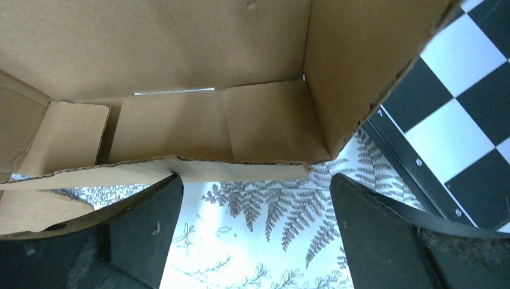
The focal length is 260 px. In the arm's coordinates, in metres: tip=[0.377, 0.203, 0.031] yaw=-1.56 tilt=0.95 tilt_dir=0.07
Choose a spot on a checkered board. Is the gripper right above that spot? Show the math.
Checkered board: pixel (463, 108)
Going straight down, the gripper lands at: (260, 177)
Error right in the image ≈ 0.119 m
Error up in the image ≈ 0.040 m
Image right, in the arm's axes = (cos(yaw), sin(yaw)) = (cos(-1.56), sin(-1.56)) = (0.011, -1.000)
Image up, in the arm's axes = (-sin(yaw), cos(yaw)) = (1.000, 0.011)
Move = error right × image right + error up × image up = 0.119 × (0.011, -1.000) + 0.040 × (1.000, 0.011) = (0.041, -0.119) m
Target = tip + move = (0.377, 0.203) + (0.041, -0.119) = (0.418, 0.084) m
Length of the move = √(0.041² + (-0.119)²) = 0.126 m
Lined up (within 0.02 m)? 0.126 ≥ 0.02, so no
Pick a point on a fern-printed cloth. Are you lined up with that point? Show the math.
Fern-printed cloth: pixel (270, 247)
Going straight down, the gripper lands at: (260, 177)
Error right in the image ≈ 0.007 m
Error up in the image ≈ -0.046 m
Image right, in the arm's axes = (cos(yaw), sin(yaw)) = (cos(-1.56), sin(-1.56)) = (0.011, -1.000)
Image up, in the arm's axes = (-sin(yaw), cos(yaw)) = (1.000, 0.011)
Move = error right × image right + error up × image up = 0.007 × (0.011, -1.000) + (-0.046) × (1.000, 0.011) = (-0.046, -0.008) m
Target = tip + move = (0.377, 0.203) + (-0.046, -0.008) = (0.331, 0.195) m
Length of the move = √((-0.046)² + (-0.008)²) = 0.047 m
Lined up (within 0.02 m)? 0.047 ≥ 0.02, so no
